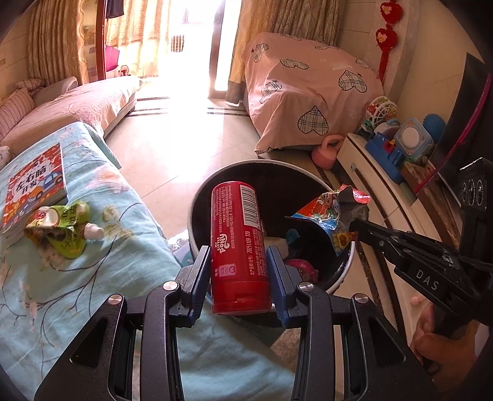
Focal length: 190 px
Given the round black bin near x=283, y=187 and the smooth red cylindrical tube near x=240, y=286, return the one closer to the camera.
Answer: The smooth red cylindrical tube.
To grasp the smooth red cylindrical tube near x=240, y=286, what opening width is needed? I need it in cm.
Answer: 3.1 centimeters.
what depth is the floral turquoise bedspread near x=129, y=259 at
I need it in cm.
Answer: 17.1 centimeters.
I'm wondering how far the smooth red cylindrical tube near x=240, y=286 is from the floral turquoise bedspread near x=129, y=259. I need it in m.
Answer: 0.141 meters.
